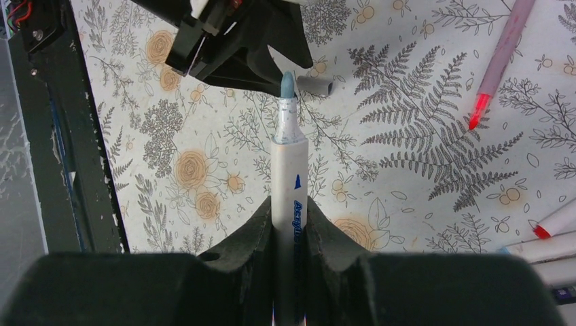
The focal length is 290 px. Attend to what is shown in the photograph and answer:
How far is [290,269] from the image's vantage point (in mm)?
99

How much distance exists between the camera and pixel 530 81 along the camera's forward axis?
20.6cm

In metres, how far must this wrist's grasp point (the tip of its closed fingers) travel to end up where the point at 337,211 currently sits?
0.108

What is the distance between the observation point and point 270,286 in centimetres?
9.4

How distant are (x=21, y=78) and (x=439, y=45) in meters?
0.530

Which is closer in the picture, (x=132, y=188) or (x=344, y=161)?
(x=344, y=161)

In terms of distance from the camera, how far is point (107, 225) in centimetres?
33.8

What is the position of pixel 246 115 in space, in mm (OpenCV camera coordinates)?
(-43, -49, 284)

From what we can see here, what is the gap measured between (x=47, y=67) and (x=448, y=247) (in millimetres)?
518

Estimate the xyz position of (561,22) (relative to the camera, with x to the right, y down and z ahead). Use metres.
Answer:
(0.188, -0.100, 0.202)

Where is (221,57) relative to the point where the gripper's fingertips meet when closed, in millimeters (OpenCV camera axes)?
(-40, -82, 23)

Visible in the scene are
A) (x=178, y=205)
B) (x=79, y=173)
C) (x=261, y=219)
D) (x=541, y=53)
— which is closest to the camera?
(x=261, y=219)

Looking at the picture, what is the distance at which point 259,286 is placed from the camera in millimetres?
69

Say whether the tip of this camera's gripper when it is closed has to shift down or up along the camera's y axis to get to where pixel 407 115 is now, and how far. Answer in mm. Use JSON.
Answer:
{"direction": "up", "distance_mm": 59}

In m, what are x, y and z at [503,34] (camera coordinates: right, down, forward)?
(0.152, -0.094, 0.207)

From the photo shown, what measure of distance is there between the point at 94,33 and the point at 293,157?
0.411 meters

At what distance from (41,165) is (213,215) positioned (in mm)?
275

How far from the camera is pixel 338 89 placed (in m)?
0.254

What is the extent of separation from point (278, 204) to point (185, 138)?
0.796 feet

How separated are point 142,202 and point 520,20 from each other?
0.373 m

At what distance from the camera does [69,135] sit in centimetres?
37.2

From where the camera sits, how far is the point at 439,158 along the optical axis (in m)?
0.223

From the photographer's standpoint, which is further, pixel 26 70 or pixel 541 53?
pixel 26 70

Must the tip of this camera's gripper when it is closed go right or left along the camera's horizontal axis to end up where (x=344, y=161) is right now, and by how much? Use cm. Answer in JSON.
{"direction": "right", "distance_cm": 4.6}

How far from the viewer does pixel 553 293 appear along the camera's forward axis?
18.8 cm

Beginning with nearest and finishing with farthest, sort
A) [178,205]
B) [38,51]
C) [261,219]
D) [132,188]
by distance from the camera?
1. [261,219]
2. [178,205]
3. [132,188]
4. [38,51]

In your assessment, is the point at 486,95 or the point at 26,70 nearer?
the point at 486,95
